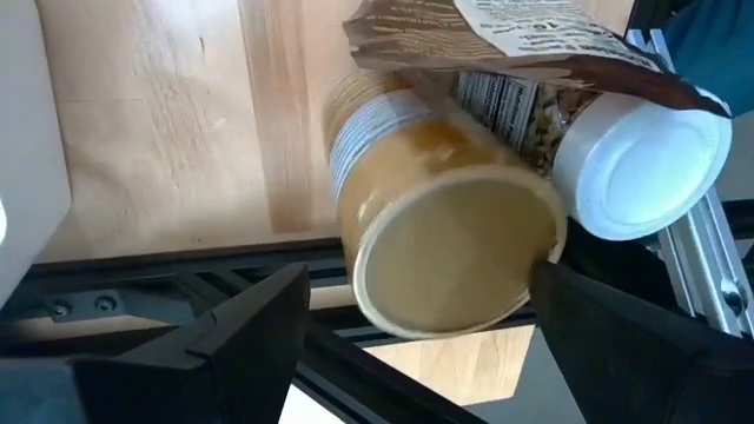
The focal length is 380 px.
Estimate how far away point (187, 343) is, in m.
0.061
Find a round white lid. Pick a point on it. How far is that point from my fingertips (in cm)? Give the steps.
Where the fingertips would meet: at (415, 282), depth ~ 11.0 cm
Round white lid: at (642, 152), depth ~ 9.6 cm
Forward = object depth - fingertip depth = 9.6 - 11.0 = -1.4 cm
Right of the fingertips ~ 5.7 cm
Down from the fingertips ~ -3.5 cm
Straight-line distance = sqrt(forward**2 + right**2 + down**2) = sqrt((-1.4)**2 + 5.7**2 + (-3.5)**2) = 6.8 cm
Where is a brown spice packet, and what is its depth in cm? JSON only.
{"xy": [535, 40], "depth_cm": 8.5}
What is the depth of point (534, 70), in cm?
7.4
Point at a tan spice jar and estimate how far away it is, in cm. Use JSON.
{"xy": [451, 216], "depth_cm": 9.0}
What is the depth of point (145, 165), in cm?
17.8
